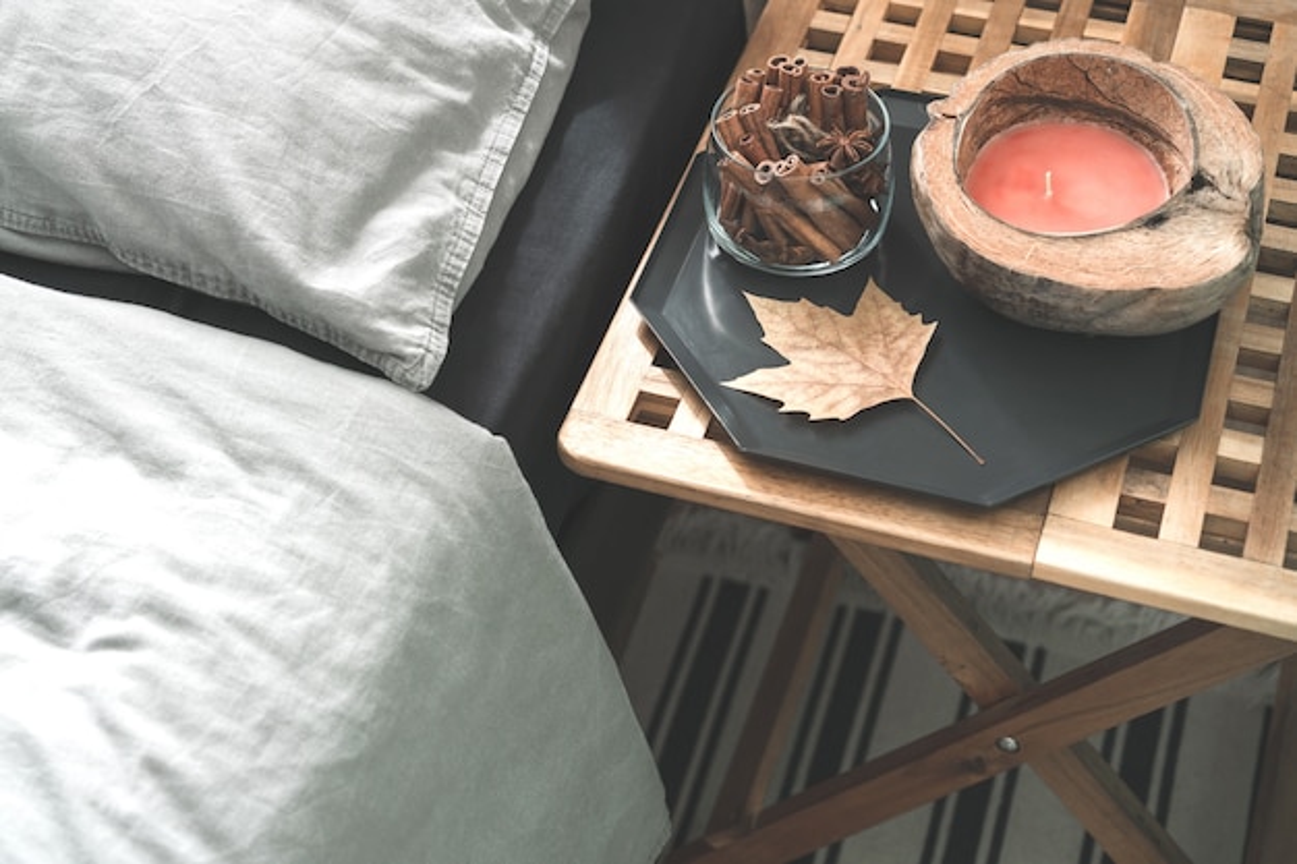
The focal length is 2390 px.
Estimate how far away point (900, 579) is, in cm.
105.7
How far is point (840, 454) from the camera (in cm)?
98.2
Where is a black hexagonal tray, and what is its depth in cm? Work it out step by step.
Position in the image: (956, 376)
Endpoints: (632, 293), (1188, 421)
Apparent size = √((1188 − 632)² + (421 − 293)²) = 571 px
Physical size ≈ 23.8 cm
Distance = focal length × physical size / apparent size = 2390 × 23.8 / 571 = 99.6 cm
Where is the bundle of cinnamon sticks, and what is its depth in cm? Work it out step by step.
Position in the image: (798, 162)
Endpoints: (796, 59), (800, 264)
Apparent size = √((800 − 796)² + (264 − 59)²) = 205 px
Physical size ≈ 8.7 cm
Distance = focal length × physical size / apparent size = 2390 × 8.7 / 205 = 101.4 cm
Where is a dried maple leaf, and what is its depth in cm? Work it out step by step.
Position in the image: (842, 357)
Endpoints: (724, 382), (918, 365)
Apparent size = √((918 − 724)² + (382 − 365)²) = 195 px
Physical size ≈ 8.2 cm
Distance = focal length × physical size / apparent size = 2390 × 8.2 / 195 = 100.5 cm
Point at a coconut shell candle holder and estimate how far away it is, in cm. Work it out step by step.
Position in the image: (1090, 189)
Endpoints: (916, 152), (1260, 226)
Apparent size = √((1260 − 916)² + (226 − 152)²) = 352 px
Physical size ≈ 14.6 cm
Distance = focal length × physical size / apparent size = 2390 × 14.6 / 352 = 99.1 cm
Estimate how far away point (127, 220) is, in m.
1.03
